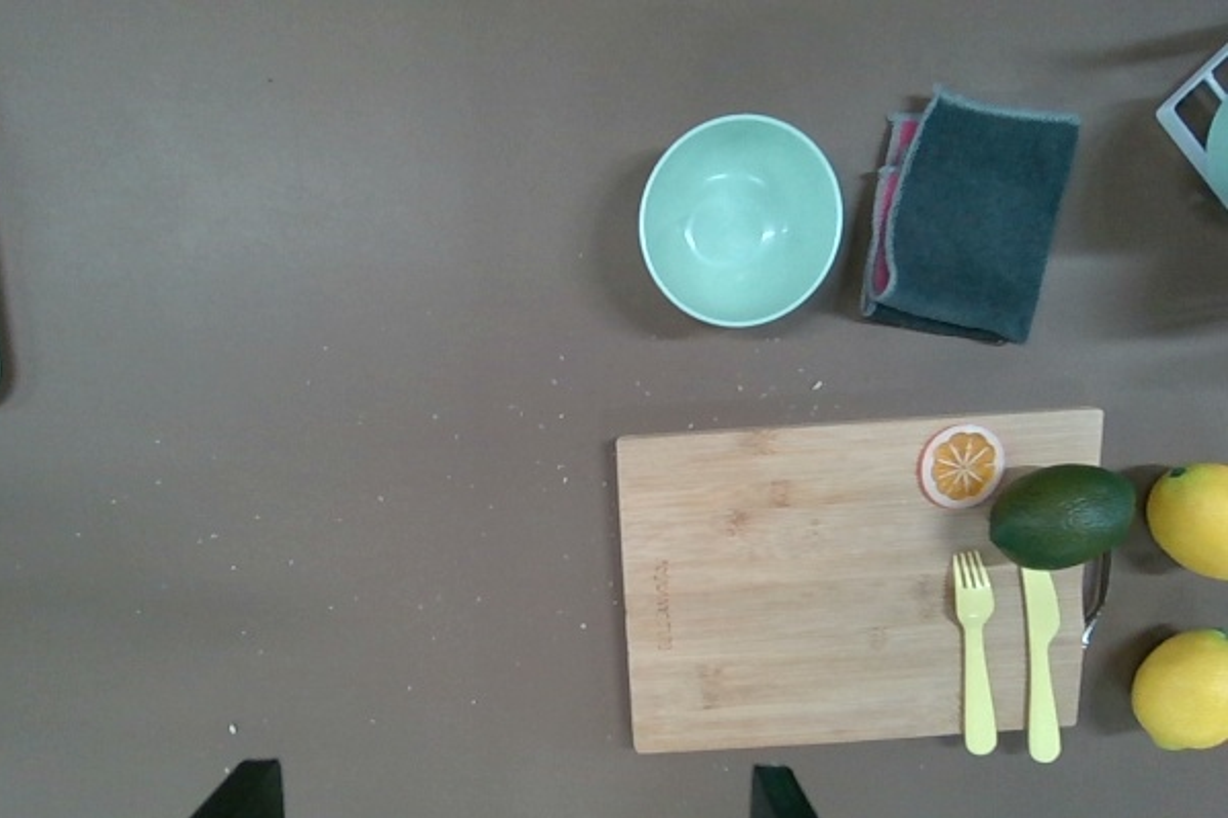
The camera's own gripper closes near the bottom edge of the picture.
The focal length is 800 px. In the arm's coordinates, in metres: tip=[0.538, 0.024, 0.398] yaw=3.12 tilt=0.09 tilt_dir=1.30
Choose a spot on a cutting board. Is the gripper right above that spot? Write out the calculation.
Cutting board: at (788, 552)
Spot straight below the gripper: (568, 463)
Error right in the image ≈ 0.151 m
Error up in the image ≈ -0.062 m
Image right, in the arm's axes = (cos(yaw), sin(yaw)) = (cos(3.12), sin(3.12)) = (-1.000, 0.022)
Image up, in the arm's axes = (-sin(yaw), cos(yaw)) = (-0.022, -1.000)
Move = error right × image right + error up × image up = 0.151 × (-1.000, 0.022) + (-0.062) × (-0.022, -1.000) = (-0.150, 0.065) m
Target = tip + move = (0.538, 0.024) + (-0.150, 0.065) = (0.388, 0.089) m
Distance to move = √((-0.150)² + 0.065²) = 0.163 m
Lined up (within 0.02 m)? 0.163 ≥ 0.02, so no
